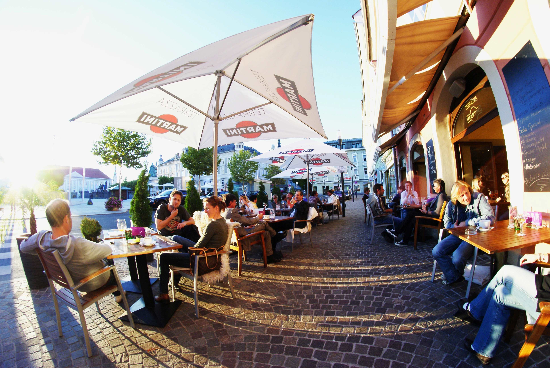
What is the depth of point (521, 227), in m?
2.766
